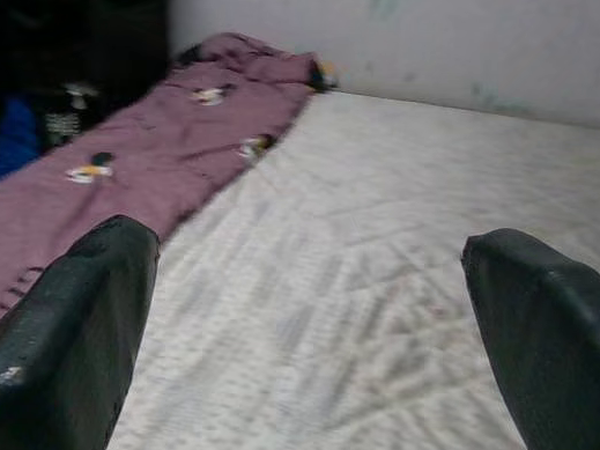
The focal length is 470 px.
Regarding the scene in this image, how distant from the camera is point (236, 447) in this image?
0.466 m

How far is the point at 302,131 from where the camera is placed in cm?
115.2

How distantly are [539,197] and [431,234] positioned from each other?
0.928 feet

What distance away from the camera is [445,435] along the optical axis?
49.2 centimetres

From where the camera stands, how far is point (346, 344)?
58.7 centimetres

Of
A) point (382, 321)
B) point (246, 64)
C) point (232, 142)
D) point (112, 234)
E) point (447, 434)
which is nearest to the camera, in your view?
point (112, 234)

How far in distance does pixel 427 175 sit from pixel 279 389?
2.004 feet

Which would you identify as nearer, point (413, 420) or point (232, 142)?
point (413, 420)

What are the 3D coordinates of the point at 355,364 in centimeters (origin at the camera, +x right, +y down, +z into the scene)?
(6.5, 16.5, 56.0)

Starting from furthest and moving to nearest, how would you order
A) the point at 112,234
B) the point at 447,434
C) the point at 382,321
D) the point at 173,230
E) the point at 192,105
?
the point at 192,105 > the point at 173,230 > the point at 382,321 > the point at 447,434 > the point at 112,234

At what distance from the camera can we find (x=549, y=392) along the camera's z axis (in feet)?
0.248

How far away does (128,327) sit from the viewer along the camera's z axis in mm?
83

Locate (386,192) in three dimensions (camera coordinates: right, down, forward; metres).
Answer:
(0.166, -0.062, 0.914)

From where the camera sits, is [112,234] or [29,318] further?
[112,234]

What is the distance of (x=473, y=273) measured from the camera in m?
0.104

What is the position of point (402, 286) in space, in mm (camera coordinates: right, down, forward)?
(148, 88, 687)

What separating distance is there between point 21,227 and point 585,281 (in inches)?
32.63

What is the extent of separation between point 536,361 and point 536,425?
11mm

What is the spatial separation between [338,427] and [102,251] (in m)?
0.468

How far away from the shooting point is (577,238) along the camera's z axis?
0.818 meters

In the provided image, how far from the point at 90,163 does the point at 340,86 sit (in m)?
0.801

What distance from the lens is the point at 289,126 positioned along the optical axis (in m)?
1.165

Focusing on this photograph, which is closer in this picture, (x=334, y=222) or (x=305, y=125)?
(x=334, y=222)
